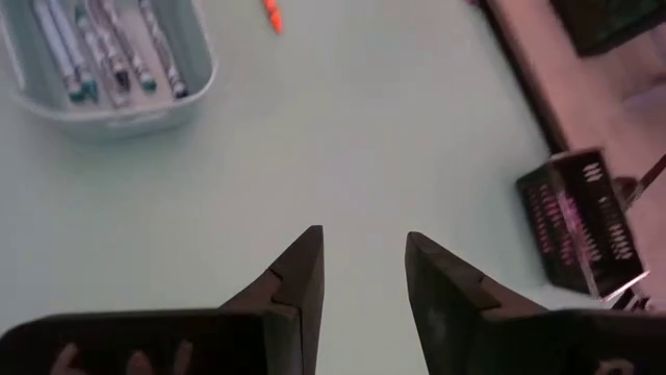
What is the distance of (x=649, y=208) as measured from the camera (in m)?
2.128

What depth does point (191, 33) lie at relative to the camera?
241 millimetres

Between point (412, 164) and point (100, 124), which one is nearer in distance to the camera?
point (100, 124)

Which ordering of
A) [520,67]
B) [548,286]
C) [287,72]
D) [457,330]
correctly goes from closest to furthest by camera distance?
[457,330] → [287,72] → [548,286] → [520,67]

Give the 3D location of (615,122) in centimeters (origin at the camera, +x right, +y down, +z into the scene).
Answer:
(181.5, -43.2, 217.4)

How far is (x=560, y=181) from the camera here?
1.168 feet

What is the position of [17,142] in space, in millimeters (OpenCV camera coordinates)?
(-200, -29, 209)

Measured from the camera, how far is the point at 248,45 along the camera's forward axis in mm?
292

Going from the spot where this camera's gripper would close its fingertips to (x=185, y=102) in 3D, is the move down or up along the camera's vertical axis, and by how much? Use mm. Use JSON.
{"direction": "up", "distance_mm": 74}

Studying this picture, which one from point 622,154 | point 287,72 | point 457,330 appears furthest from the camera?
point 622,154

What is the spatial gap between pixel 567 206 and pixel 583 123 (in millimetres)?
2110

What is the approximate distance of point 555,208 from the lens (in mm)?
359

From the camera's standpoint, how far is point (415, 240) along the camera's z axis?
0.330 feet

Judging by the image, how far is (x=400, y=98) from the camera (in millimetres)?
350

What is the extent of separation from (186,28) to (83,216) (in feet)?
0.485

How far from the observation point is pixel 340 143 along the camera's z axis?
12.10 inches

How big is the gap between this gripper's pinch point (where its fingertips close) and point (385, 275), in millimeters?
196

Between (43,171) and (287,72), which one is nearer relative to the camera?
(43,171)

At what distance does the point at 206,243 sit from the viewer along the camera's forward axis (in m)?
0.240

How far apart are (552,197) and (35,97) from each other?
1.469 ft

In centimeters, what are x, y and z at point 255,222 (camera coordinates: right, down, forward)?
(-6.2, 2.6, 25.8)

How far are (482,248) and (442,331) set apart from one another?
30.1 centimetres

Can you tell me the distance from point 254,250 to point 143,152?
0.105m

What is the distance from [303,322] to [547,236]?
0.388 m

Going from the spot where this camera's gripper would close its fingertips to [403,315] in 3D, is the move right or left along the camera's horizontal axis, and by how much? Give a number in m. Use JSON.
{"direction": "right", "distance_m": 0.047}

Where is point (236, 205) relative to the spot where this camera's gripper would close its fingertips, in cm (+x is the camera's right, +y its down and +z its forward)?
(-8.6, -0.6, 14.7)

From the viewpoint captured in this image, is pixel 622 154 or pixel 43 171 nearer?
pixel 43 171
